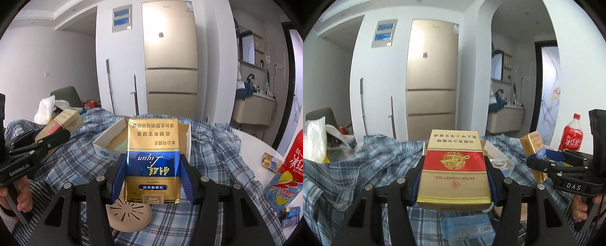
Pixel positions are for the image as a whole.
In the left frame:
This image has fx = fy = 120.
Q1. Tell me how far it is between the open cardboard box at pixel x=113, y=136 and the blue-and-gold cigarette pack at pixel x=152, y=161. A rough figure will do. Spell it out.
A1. Twelve inches

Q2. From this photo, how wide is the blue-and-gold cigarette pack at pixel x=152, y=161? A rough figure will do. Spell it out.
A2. Two inches

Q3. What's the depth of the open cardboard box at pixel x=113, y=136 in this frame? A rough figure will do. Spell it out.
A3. Fifteen inches

